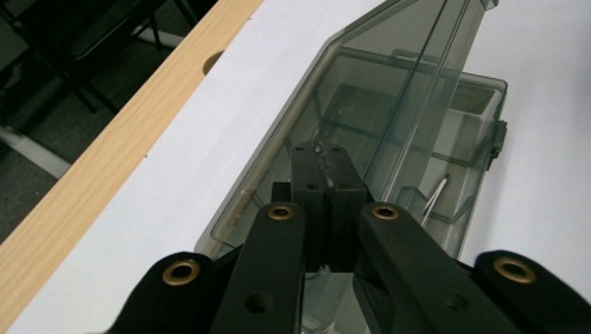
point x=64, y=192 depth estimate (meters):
0.32
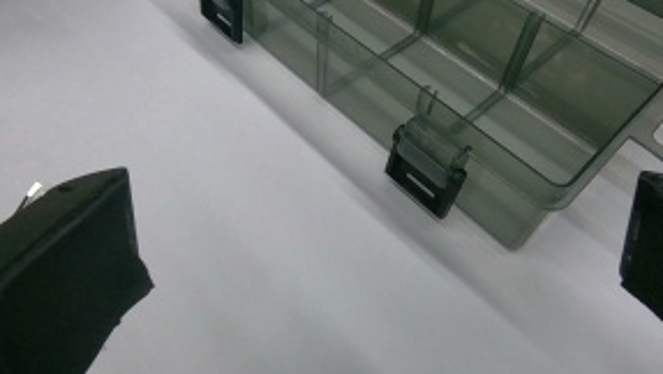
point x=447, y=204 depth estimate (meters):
0.17
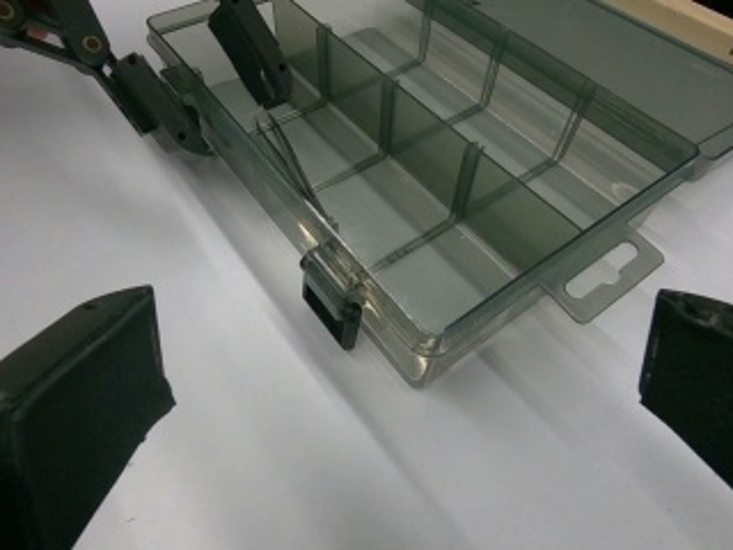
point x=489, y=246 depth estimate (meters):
0.20
